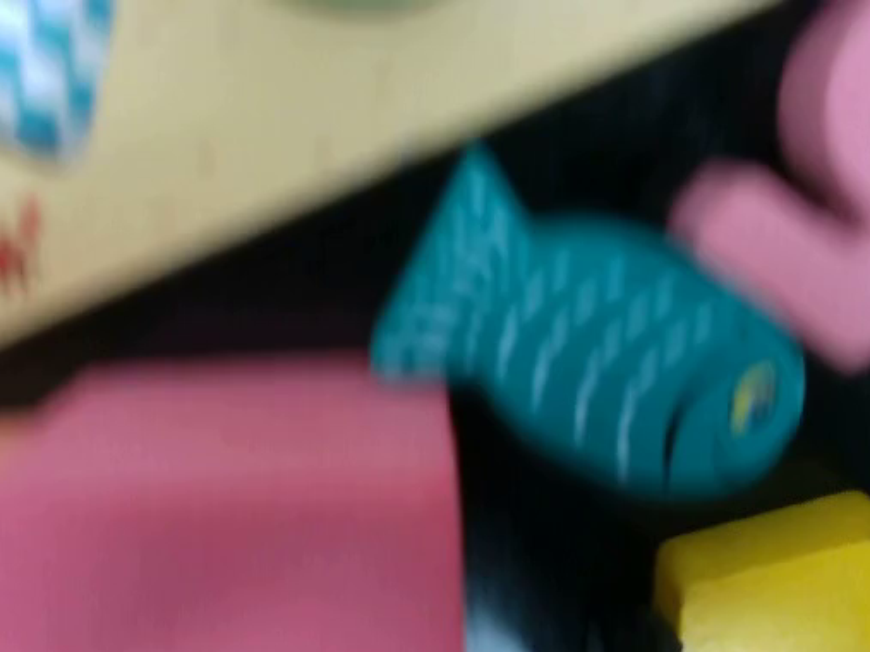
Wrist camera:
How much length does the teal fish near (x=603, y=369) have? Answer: Approximately 41 millimetres.
